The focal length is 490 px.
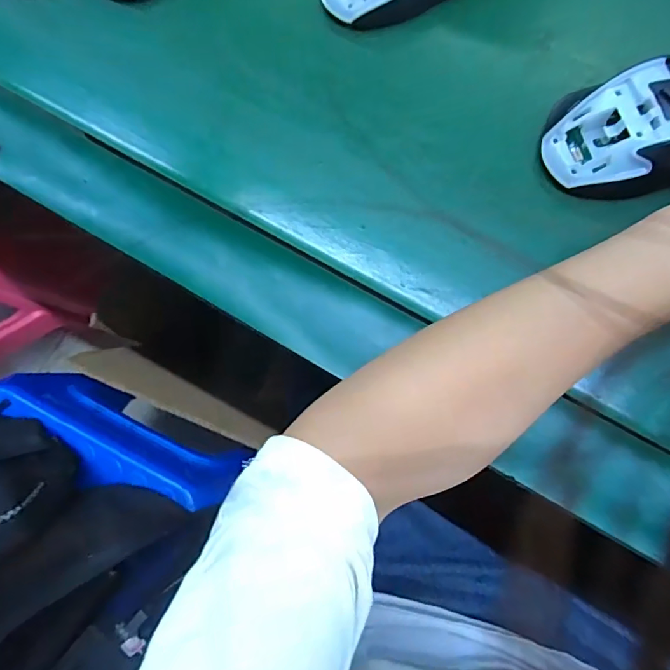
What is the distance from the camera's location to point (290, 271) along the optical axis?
0.285 m

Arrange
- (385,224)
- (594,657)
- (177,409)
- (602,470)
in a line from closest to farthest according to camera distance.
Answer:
(602,470) < (385,224) < (594,657) < (177,409)

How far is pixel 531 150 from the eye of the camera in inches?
11.51

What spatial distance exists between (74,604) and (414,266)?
0.393m

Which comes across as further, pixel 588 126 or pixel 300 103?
pixel 300 103

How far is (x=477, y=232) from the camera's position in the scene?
0.288 meters

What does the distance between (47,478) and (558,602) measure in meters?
0.445

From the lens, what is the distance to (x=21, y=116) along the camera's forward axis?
1.034ft

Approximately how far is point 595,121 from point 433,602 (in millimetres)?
382

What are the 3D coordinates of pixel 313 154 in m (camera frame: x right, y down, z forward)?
(-0.013, -0.116, 0.309)

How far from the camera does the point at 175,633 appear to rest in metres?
0.186

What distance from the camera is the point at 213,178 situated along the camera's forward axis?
0.304 meters

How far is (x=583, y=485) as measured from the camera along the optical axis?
0.817 feet

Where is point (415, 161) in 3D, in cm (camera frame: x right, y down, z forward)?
(5.1, -10.9, 29.9)

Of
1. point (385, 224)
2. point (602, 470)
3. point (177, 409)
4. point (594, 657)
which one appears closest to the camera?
point (602, 470)

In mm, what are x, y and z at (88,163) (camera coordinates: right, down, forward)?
(-148, -105, 305)

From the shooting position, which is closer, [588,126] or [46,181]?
[588,126]

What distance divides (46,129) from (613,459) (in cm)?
38.0

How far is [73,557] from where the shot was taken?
434mm

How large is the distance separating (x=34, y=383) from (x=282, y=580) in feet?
1.531

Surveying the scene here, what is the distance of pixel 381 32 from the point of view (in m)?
0.320

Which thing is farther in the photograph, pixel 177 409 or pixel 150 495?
pixel 177 409

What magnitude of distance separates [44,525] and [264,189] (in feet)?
1.110
